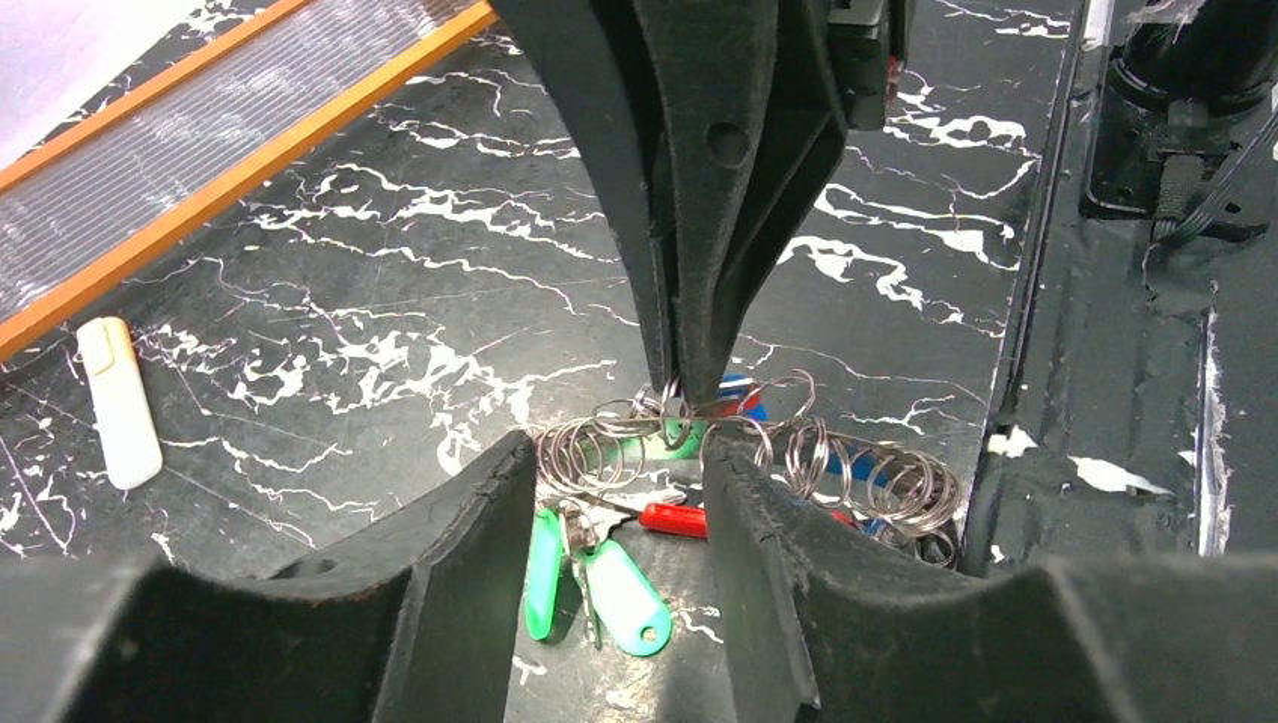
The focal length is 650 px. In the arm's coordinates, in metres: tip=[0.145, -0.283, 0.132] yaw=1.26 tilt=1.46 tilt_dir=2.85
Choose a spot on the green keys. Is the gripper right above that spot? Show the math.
Green keys: pixel (596, 580)
Going straight down, the gripper lands at: (673, 582)
Gap right in the image ≈ -0.028 m
Gap up in the image ≈ 0.000 m
Image right, in the arm's axes = (cos(yaw), sin(yaw)) = (cos(1.26), sin(1.26)) = (0.306, 0.952)
Image up, in the arm's axes = (-sin(yaw), cos(yaw)) = (-0.952, 0.306)
Move = gap right · image right + gap up · image up = -0.028 · (0.306, 0.952) + 0.000 · (-0.952, 0.306) = (-0.009, -0.027) m
Goal = tip + move = (0.145, -0.283) + (-0.009, -0.027) = (0.136, -0.310) m
Distance to move = √((-0.009)² + (-0.027)²) = 0.028 m
Lined up (within 0.02 m)? 0.028 ≥ 0.02, so no
